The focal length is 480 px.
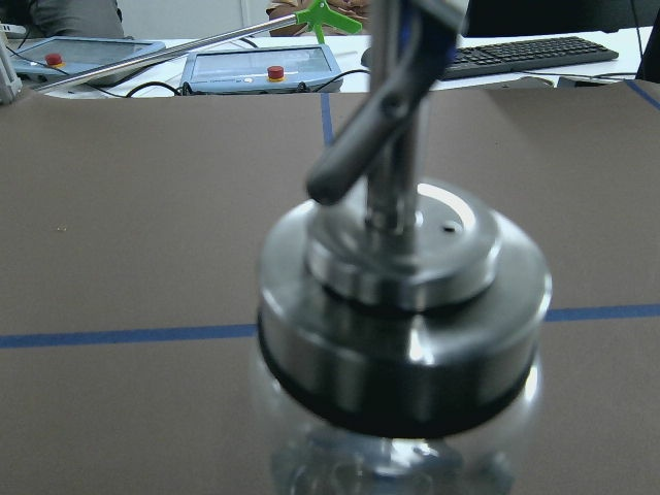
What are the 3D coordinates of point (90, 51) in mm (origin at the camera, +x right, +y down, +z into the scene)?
(-511, -414, 1009)

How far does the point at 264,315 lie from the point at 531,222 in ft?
1.14

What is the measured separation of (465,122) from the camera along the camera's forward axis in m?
0.54

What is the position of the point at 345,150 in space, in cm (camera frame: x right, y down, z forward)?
(0.2, -1.4, 7.2)

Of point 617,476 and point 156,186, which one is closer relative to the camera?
point 617,476

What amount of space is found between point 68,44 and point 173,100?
65.1 cm

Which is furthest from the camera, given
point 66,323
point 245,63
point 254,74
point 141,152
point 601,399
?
point 245,63

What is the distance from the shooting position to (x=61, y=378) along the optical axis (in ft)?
0.86

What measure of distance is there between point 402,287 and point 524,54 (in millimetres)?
1125

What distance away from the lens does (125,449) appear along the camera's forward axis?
9.05 inches

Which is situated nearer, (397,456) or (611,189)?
(397,456)

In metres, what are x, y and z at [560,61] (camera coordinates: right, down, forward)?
(0.489, -0.394, 1.015)

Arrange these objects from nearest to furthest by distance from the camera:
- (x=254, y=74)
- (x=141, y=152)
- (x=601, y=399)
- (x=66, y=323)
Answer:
(x=601, y=399), (x=66, y=323), (x=141, y=152), (x=254, y=74)

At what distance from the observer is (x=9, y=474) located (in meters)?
0.22

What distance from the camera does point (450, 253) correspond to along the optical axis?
0.249ft

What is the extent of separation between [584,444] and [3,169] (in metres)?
0.52

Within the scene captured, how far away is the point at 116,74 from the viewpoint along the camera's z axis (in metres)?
0.91

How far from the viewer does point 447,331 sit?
0.07 meters

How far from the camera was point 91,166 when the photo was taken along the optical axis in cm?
45.7

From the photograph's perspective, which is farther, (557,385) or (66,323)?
(66,323)

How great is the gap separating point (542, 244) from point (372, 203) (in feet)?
1.05

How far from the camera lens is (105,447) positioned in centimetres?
23.0

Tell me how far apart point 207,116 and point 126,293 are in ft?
0.98
